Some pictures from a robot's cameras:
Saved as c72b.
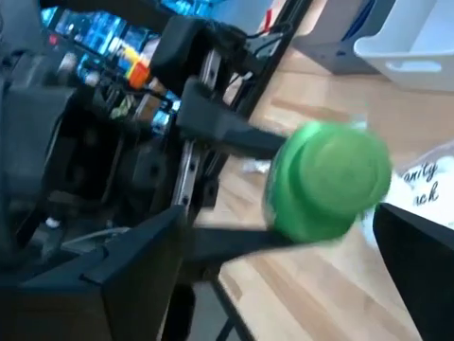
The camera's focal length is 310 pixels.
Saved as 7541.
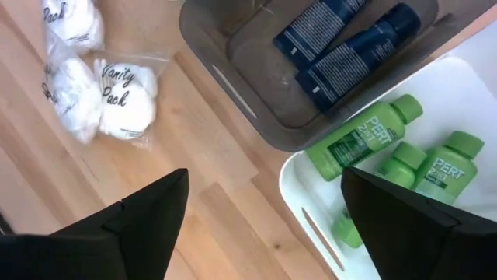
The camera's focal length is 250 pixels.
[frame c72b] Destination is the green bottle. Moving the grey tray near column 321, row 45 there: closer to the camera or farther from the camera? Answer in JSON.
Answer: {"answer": "closer"}
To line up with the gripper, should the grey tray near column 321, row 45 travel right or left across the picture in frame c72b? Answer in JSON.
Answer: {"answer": "left"}
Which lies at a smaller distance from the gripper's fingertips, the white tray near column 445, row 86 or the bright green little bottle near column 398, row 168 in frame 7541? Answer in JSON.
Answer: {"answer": "bright green little bottle"}
